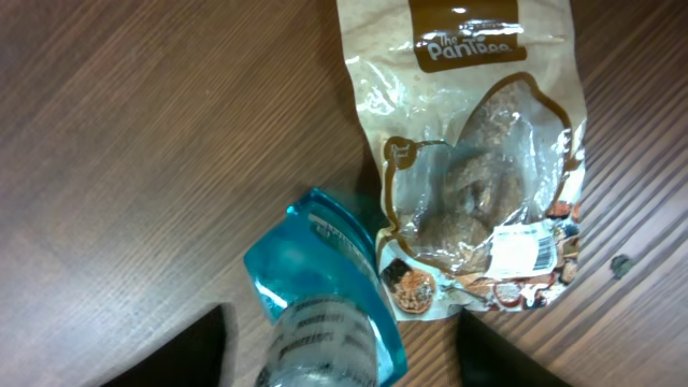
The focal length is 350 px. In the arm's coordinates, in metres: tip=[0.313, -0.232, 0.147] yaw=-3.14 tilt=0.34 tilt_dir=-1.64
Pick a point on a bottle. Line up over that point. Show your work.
Bottle: pixel (309, 262)
Where the gripper would land: (339, 320)
Offset right in the image ~ -0.010 m
Offset up in the image ~ 0.008 m
Image right, in the arm's axes = (cos(yaw), sin(yaw)) = (cos(-3.14), sin(-3.14)) = (-1.000, -0.002)
Image up, in the arm's axes = (-sin(yaw), cos(yaw)) = (0.002, -1.000)
Move = offset right * image right + offset up * image up = -0.010 * (-1.000, -0.002) + 0.008 * (0.002, -1.000) = (0.010, -0.008) m
New position = tip + move = (0.313, -0.232) + (0.010, -0.008) = (0.323, -0.240) m
Length of the move = sqrt(0.010**2 + (-0.008)**2) = 0.013 m
Lined up before the move (within 0.02 m)? 0.013 < 0.02, so yes
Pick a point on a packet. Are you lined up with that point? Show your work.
Packet: pixel (462, 63)
Where the gripper would land: (339, 320)
Offset right in the image ~ 0.077 m
Offset up in the image ~ 0.103 m
Image right, in the arm's axes = (cos(yaw), sin(yaw)) = (cos(-3.14), sin(-3.14)) = (-1.000, -0.002)
Image up, in the arm's axes = (-sin(yaw), cos(yaw)) = (0.002, -1.000)
Move = offset right * image right + offset up * image up = 0.077 * (-1.000, -0.002) + 0.103 * (0.002, -1.000) = (-0.077, -0.103) m
New position = tip + move = (0.313, -0.232) + (-0.077, -0.103) = (0.236, -0.335) m
Length of the move = sqrt((-0.077)**2 + (-0.103)**2) = 0.129 m
Lined up (within 0.02 m)? 0.129 >= 0.02, so no
